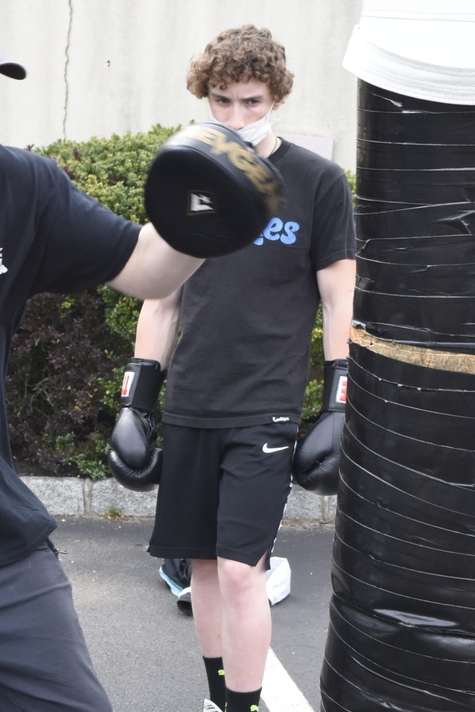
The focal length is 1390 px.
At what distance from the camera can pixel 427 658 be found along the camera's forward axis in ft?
7.79

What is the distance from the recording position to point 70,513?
684cm

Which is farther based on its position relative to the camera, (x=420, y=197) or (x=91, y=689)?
(x=91, y=689)

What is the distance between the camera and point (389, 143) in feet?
7.88

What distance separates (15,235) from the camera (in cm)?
282

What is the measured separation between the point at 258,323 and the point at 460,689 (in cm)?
179

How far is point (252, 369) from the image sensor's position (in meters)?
3.97

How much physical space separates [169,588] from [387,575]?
348 cm

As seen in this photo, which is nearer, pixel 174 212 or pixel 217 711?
pixel 174 212

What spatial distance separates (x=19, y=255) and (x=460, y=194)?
95 cm

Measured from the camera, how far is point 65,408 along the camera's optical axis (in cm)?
696

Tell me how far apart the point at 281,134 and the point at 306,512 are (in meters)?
2.54

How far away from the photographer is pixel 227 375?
396 centimetres

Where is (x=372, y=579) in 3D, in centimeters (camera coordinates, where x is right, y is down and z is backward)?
(24, 39, -244)

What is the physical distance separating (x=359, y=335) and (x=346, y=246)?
1601mm

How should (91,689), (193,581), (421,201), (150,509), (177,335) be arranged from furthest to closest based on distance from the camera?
(150,509) > (177,335) > (193,581) > (91,689) > (421,201)

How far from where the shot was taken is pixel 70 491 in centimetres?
686

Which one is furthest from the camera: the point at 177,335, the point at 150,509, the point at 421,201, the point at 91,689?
the point at 150,509

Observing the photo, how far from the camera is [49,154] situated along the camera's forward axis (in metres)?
7.58

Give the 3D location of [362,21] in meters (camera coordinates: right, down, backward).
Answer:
(0.21, -0.57, -2.46)

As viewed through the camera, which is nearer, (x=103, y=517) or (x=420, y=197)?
(x=420, y=197)

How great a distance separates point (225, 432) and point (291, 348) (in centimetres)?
32

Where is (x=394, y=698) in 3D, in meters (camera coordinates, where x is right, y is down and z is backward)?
(0.28, 0.60, -2.41)
